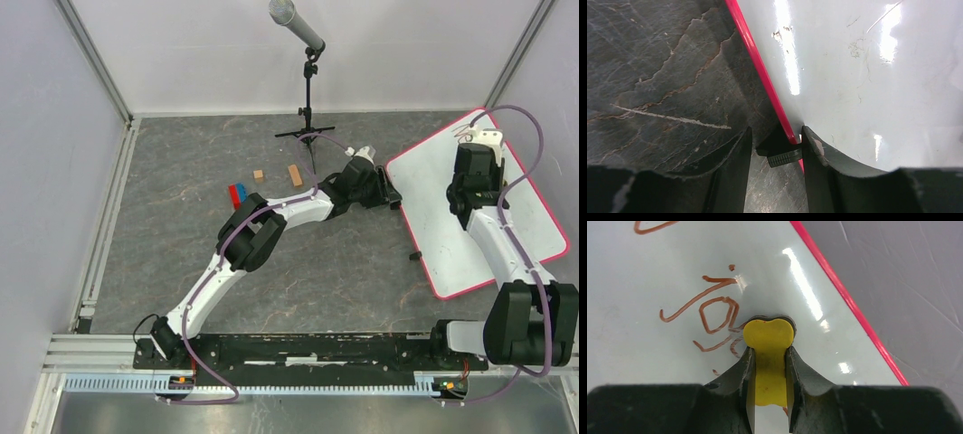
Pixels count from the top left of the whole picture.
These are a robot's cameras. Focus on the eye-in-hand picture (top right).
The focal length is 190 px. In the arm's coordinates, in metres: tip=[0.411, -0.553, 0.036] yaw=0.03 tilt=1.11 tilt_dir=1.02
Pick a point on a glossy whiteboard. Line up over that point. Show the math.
Glossy whiteboard: pixel (862, 88)
Where the gripper would land: (775, 130)
Gap right in the image ≈ 0.037 m
Gap up in the image ≈ 0.032 m
Image right, in the arm's axes = (cos(yaw), sin(yaw)) = (cos(0.03), sin(0.03)) = (1.000, 0.030)
Image up, in the arm's axes = (-sin(yaw), cos(yaw)) = (-0.030, 1.000)
Move = gap right × image right + gap up × image up = 0.037 × (1.000, 0.030) + 0.032 × (-0.030, 1.000) = (0.036, 0.033) m
Target = tip + move = (0.411, -0.553) + (0.036, 0.033) = (0.447, -0.520) m
Distance to move = √(0.036² + 0.033²) = 0.049 m
Lined up to begin with (within 0.02 m)? 0.049 ≥ 0.02, so no
